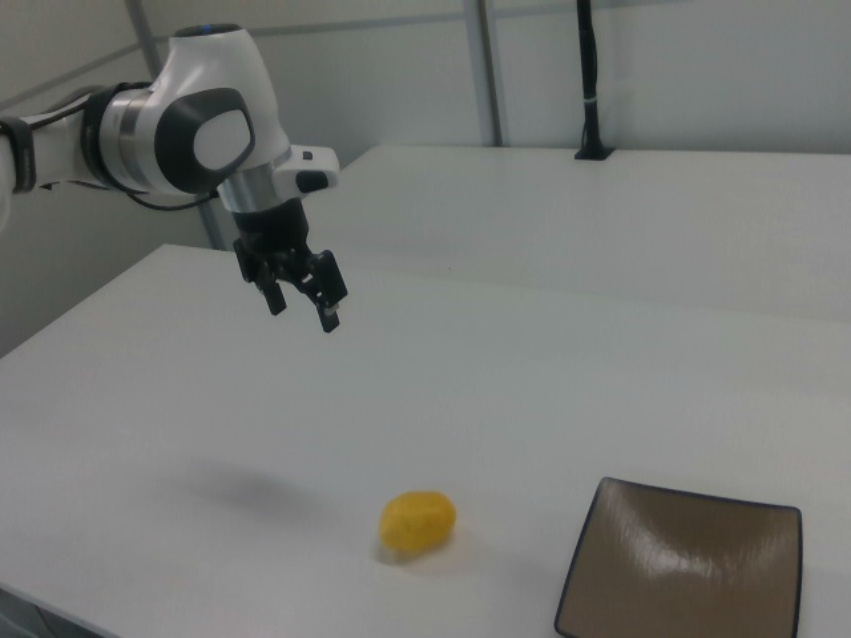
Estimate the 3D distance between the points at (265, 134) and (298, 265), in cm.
15.1
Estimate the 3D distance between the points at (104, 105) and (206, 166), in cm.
11.8
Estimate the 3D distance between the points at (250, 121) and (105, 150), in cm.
13.8
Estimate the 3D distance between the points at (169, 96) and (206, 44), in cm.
6.6
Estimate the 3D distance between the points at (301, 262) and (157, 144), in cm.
22.6
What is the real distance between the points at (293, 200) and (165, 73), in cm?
18.9
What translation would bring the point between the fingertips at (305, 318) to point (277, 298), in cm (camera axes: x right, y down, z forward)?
-3.7, -2.4, 1.6
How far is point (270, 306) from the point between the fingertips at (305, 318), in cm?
4.8
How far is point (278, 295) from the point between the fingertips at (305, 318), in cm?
4.8
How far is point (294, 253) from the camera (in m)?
0.890
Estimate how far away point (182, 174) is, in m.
0.728
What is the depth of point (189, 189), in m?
0.745
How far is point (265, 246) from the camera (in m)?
0.875
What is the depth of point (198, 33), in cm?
75.6
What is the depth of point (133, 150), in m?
0.726
